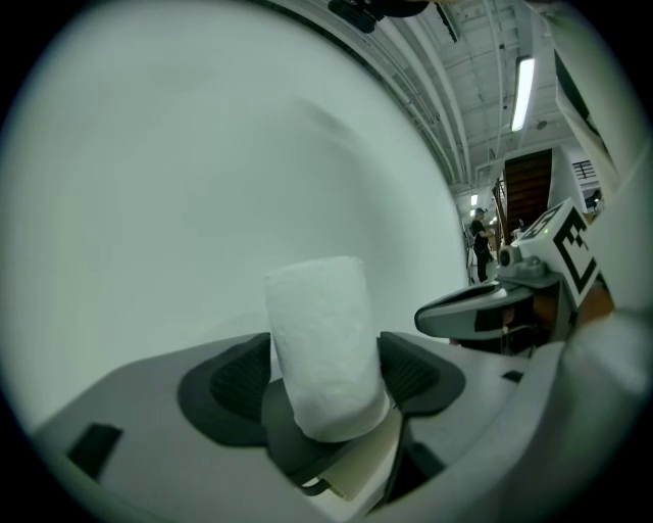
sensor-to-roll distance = 6.4 centimeters
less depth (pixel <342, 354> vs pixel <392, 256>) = pixel <342, 354>
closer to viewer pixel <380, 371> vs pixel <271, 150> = pixel <380, 371>
